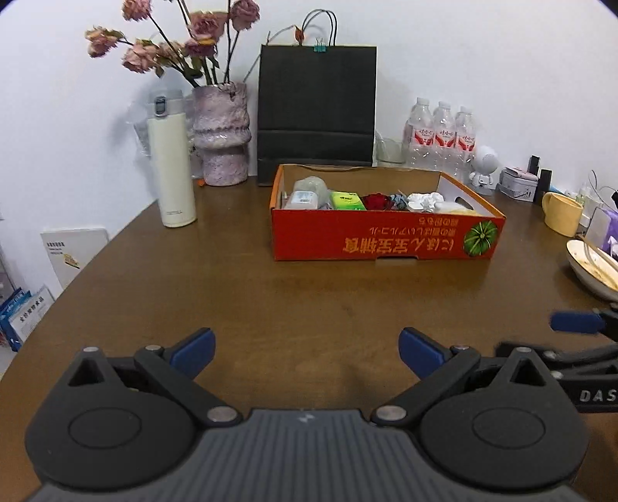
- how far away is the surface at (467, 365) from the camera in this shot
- 7.8 centimeters.
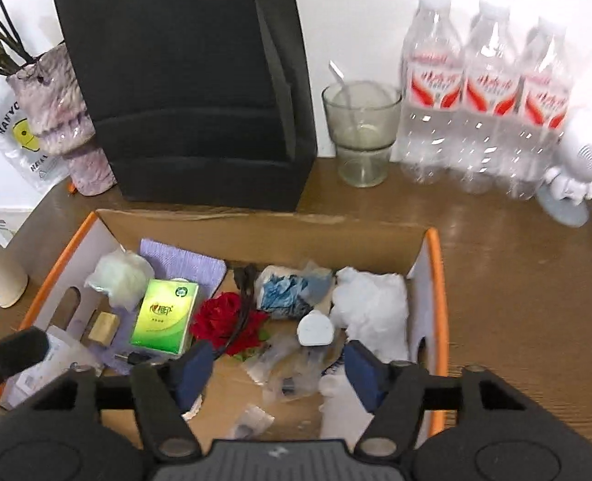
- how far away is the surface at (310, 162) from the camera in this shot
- 41.7 centimeters.
